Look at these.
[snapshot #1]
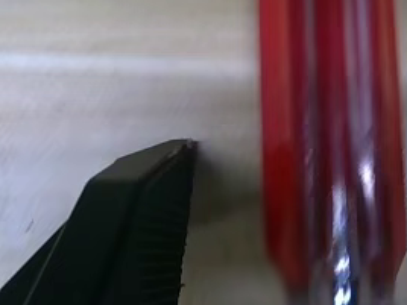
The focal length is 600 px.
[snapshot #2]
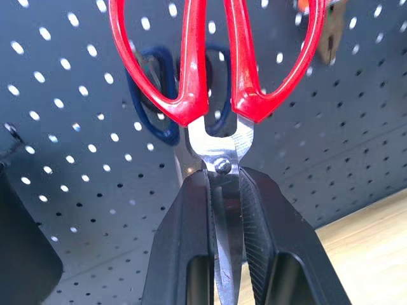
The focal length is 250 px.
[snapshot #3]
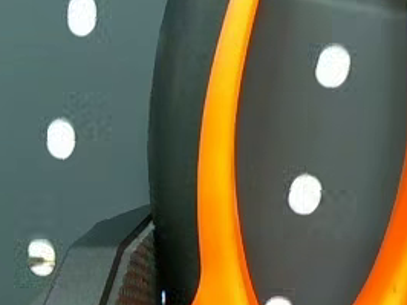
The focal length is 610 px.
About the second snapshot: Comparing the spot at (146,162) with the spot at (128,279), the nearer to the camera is the spot at (146,162).
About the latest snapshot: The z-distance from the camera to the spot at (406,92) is 105 millimetres.
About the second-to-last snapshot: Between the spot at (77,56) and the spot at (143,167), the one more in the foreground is the spot at (77,56).
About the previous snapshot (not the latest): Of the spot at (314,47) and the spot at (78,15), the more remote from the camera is the spot at (78,15).
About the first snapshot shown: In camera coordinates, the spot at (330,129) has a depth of 89 millimetres.
